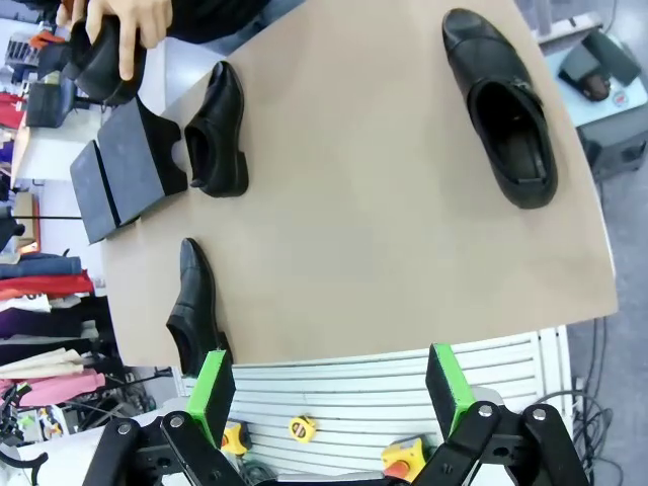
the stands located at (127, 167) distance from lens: 72.9cm
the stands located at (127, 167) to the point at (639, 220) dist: 154.6cm
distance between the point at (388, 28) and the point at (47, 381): 199.3cm
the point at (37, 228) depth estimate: 470.3cm
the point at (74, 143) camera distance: 317.8cm
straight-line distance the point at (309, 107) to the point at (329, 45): 11.1cm
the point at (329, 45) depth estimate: 52.4cm
